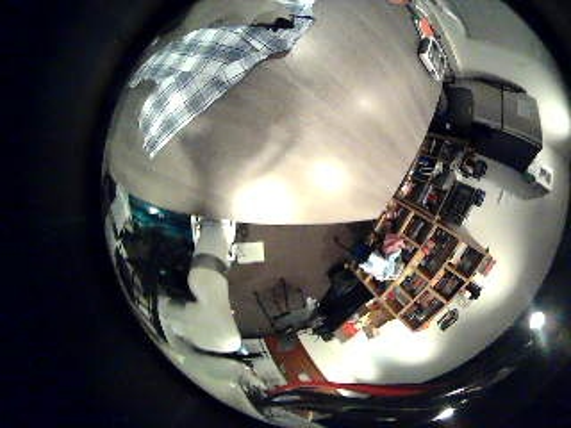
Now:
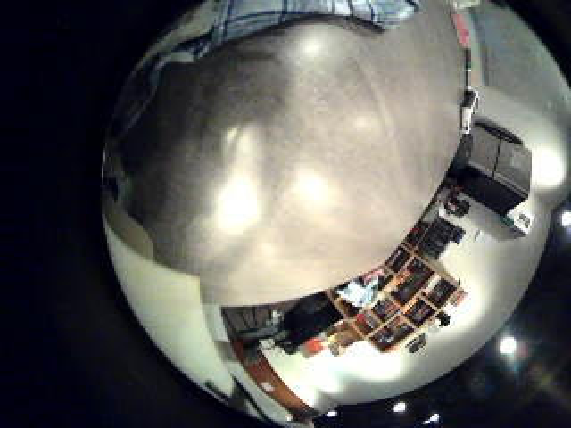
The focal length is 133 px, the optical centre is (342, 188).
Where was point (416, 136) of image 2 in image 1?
[338, 84]
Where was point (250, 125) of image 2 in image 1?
[231, 105]
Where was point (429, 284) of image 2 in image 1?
[455, 253]
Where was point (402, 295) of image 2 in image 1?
[429, 267]
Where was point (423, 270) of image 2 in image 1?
[448, 239]
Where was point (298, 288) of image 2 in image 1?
[277, 207]
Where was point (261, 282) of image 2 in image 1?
[246, 191]
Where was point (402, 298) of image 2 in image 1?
[429, 271]
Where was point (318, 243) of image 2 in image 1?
[277, 162]
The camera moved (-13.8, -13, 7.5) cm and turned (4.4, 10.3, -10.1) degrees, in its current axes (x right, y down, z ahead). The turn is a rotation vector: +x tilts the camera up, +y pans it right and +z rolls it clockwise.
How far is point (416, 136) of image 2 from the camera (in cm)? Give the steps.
Match in image 1: (338, 84)
Lens distortion: too large to triangulate
Depth: about 19.3 cm
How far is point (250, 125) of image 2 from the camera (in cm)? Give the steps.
Match in image 1: (231, 105)
Lens distortion: too large to triangulate
Depth: about 6.6 cm
